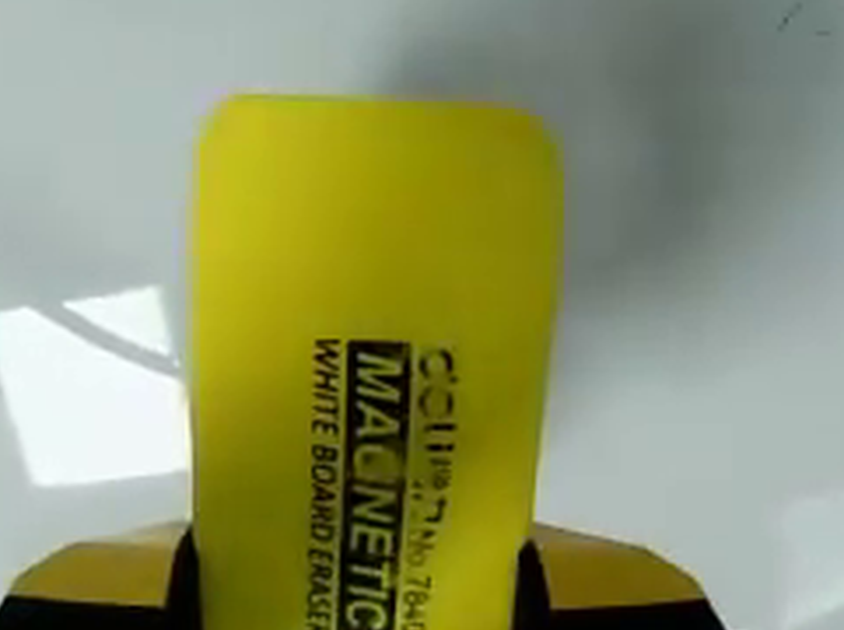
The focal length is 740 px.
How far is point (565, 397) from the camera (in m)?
0.200
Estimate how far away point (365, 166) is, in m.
0.095
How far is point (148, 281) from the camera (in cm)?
19.5
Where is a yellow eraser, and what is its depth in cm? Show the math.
Position in the image: (376, 236)
Opposite edges: (193, 434), (536, 446)
Size in pixels = sqrt((536 - 193)^2 + (446 - 434)^2) = 343 px
Physical size ≈ 4.7 cm
Distance = focal length * physical size / size in pixels = 740 * 4.7 / 343 = 10.1 cm
